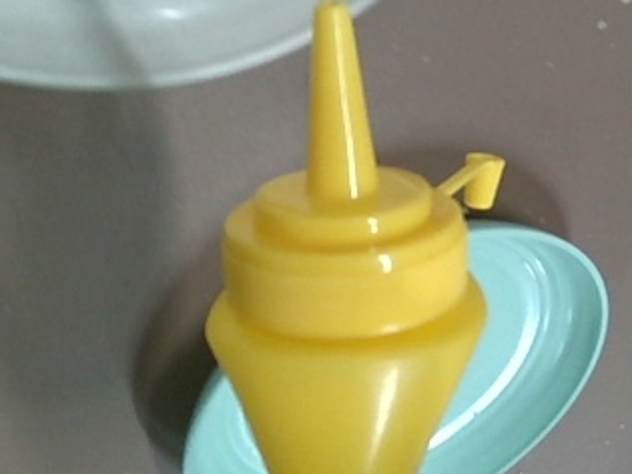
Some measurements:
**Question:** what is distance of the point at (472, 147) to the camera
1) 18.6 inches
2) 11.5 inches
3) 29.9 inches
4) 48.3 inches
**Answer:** 2

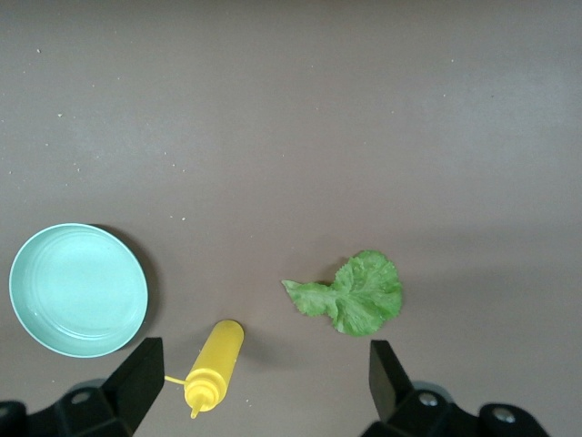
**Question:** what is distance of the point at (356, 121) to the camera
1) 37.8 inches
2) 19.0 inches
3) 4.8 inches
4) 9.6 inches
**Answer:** 2

